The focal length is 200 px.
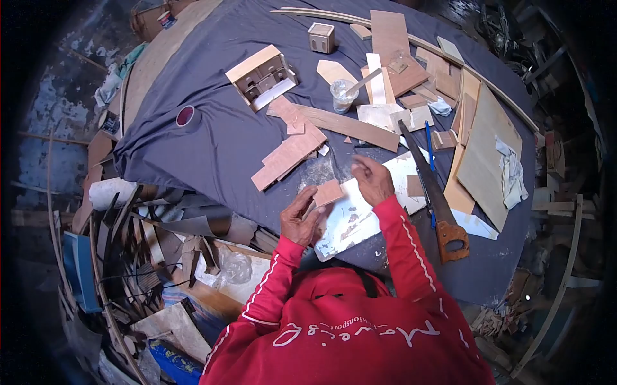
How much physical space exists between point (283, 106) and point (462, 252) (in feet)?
2.252

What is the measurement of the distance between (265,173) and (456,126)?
0.593 metres

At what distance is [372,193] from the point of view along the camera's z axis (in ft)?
1.193

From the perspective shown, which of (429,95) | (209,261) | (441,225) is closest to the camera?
(441,225)

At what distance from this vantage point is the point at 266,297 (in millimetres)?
357

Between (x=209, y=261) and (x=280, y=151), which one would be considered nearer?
(x=280, y=151)

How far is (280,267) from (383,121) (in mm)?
466

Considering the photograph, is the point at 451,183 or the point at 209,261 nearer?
the point at 451,183

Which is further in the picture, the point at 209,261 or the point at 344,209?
the point at 209,261

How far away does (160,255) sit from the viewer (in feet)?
2.882

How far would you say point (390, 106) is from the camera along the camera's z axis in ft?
1.640

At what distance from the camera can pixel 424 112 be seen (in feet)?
1.593

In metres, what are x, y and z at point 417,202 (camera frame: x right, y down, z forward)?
(0.280, 0.011, 0.478)

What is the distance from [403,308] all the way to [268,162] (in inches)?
17.90

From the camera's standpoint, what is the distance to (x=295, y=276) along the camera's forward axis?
1.692 ft

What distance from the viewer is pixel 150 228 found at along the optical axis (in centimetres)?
91.1

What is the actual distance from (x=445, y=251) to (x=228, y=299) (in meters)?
1.097

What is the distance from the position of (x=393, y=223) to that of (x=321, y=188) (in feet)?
0.543

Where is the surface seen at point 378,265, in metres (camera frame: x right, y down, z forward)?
(0.177, 0.181, 0.497)

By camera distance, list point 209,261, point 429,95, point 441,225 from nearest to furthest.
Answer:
point 441,225 < point 429,95 < point 209,261

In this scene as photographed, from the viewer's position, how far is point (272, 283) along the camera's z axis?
375mm

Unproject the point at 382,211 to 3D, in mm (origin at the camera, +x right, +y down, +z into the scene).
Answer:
(129, 23, 355)

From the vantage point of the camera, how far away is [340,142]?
522 mm
